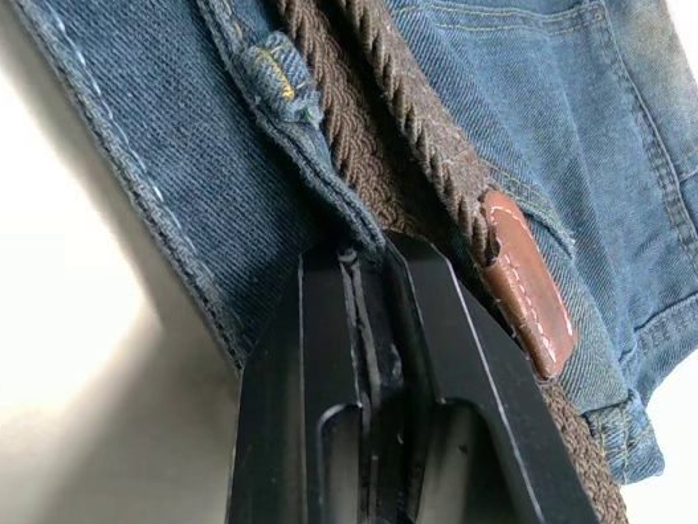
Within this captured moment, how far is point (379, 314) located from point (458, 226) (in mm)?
25

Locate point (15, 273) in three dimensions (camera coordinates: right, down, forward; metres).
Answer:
(-0.048, 0.002, 0.072)

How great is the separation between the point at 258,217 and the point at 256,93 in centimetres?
2.1

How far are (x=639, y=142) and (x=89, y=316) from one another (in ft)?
0.814

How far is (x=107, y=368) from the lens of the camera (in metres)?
0.078

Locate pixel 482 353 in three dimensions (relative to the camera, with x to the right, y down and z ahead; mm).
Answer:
(16, 11, 63)

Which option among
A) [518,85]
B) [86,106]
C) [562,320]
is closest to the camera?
[86,106]

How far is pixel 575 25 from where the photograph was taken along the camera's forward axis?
8.95 inches

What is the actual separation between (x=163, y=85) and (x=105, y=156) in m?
0.015

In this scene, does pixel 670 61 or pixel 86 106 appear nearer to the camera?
pixel 86 106

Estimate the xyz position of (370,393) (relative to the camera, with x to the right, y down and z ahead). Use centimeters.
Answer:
(0.3, 1.6, 6.3)

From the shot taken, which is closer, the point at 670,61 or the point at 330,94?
the point at 330,94

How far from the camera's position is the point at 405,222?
0.094 metres

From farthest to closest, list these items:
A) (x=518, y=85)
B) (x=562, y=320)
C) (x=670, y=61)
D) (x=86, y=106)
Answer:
(x=670, y=61), (x=518, y=85), (x=562, y=320), (x=86, y=106)

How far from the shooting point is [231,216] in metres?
0.084

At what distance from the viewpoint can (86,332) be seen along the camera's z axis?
7.7 centimetres

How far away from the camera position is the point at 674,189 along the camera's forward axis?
24.7cm

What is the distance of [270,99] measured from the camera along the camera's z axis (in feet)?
0.278

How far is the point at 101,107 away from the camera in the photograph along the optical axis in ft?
0.252

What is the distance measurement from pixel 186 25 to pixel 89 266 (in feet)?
0.137

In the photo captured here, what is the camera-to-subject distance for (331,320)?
0.225ft

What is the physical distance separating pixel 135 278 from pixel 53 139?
0.025 m
